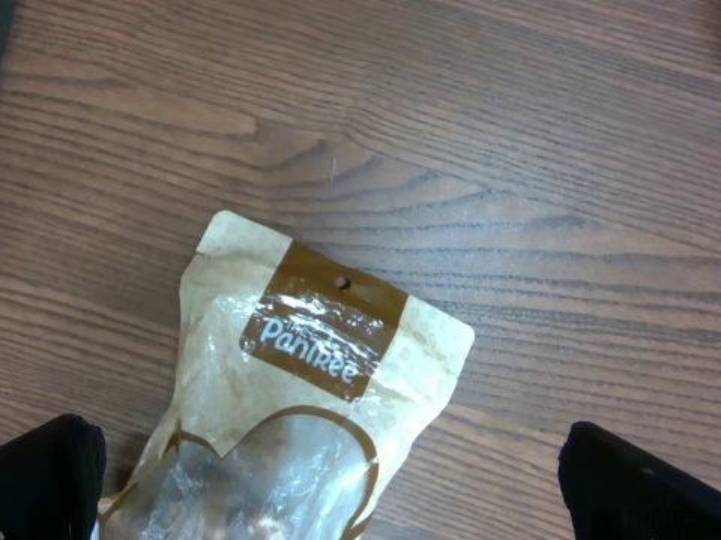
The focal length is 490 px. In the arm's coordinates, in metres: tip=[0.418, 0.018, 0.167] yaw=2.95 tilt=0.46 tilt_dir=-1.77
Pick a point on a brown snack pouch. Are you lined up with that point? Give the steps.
Brown snack pouch: at (322, 360)
Where the gripper would land: (323, 339)
Gap right in the image ≈ -0.001 m
Gap up in the image ≈ -0.011 m
Image right, in the arm's axes = (cos(yaw), sin(yaw)) = (cos(2.95), sin(2.95)) = (-0.982, 0.190)
Image up, in the arm's axes = (-sin(yaw), cos(yaw)) = (-0.190, -0.982)
Move = gap right · image right + gap up · image up = -0.001 · (-0.982, 0.190) + (-0.011) · (-0.190, -0.982) = (0.003, 0.011) m
Target = tip + move = (0.418, 0.018) + (0.003, 0.011) = (0.421, 0.029) m
Distance to move = √(0.003² + 0.011²) = 0.011 m
Lined up (within 0.02 m)? 0.011 < 0.02, so yes
